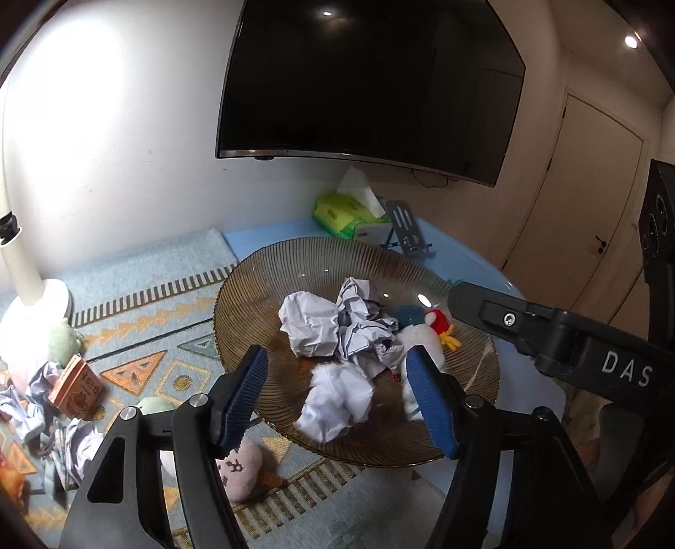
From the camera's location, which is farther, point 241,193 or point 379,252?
point 241,193

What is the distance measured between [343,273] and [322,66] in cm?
26.1

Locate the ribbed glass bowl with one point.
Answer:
[380, 258]

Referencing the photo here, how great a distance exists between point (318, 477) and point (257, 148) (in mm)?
332

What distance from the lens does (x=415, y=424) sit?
194mm

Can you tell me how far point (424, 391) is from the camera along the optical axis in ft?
0.29

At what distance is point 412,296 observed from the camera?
1.012 feet

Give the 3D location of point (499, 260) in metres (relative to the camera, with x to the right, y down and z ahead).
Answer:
(1.485, -0.193, 1.996)

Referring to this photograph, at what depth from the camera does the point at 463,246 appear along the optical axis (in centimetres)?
39.0

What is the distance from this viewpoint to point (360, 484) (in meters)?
0.16

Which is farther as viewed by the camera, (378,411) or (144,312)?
(144,312)

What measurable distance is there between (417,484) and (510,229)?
208.1 centimetres

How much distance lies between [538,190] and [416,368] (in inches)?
97.80

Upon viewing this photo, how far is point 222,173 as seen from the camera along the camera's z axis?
13.73 inches

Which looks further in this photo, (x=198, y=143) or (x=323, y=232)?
(x=323, y=232)

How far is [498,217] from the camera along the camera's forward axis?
130.1cm

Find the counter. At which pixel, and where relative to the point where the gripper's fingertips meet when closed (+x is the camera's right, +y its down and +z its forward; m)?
(247, 242), offset (-0.142, -0.099, 0.273)

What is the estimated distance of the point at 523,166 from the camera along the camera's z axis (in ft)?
3.79

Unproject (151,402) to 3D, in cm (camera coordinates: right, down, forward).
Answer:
(-14.3, 9.4, 14.9)
